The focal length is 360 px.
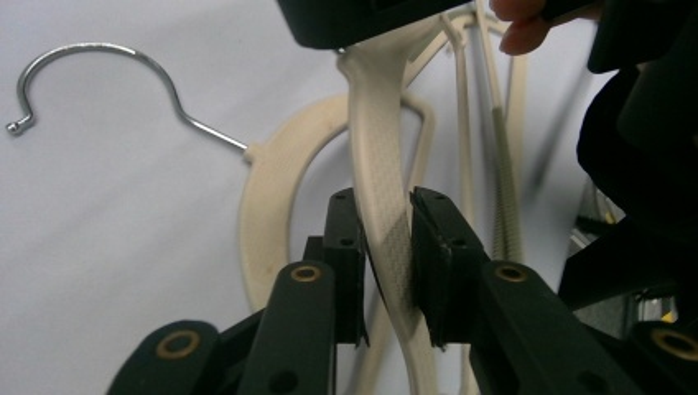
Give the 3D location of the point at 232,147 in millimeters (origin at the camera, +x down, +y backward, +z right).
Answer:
(-20, -141, -46)

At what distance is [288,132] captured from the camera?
0.153 metres

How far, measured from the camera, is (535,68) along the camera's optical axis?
0.887 feet

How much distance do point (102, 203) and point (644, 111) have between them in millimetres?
182

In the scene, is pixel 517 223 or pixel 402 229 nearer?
pixel 402 229

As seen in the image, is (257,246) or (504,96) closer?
(257,246)

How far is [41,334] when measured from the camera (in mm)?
95

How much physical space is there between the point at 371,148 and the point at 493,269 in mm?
38

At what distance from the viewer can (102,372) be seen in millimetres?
96

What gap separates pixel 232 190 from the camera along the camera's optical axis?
0.134 metres

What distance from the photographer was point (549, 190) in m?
0.210

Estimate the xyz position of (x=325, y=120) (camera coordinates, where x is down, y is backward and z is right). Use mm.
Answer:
(-35, -164, -11)

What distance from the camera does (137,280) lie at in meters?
0.109

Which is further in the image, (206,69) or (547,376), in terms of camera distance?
(206,69)

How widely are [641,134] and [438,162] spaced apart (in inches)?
3.24

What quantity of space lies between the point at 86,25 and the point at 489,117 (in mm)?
206

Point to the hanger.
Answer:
(379, 155)

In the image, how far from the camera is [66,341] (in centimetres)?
9.6
